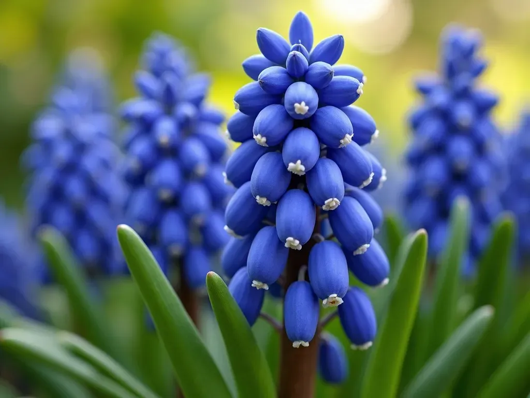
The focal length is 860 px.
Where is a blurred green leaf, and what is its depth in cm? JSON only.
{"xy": [448, 277], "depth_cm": 12.9}
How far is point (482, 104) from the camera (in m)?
0.153
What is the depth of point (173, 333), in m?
0.107
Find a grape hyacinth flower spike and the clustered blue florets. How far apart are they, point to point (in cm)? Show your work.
Grape hyacinth flower spike: at (176, 167), depth ≈ 13.9 cm
Clustered blue florets: at (304, 184), depth ≈ 10.7 cm
Difference in the image plane ≈ 1.9 cm
Depth difference = 13.9 − 10.7 = 3.2 cm
Distance = √(difference in the image plane² + depth difference²) = √(1.9² + 3.2²) = 3.7 cm
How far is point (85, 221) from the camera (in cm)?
16.9
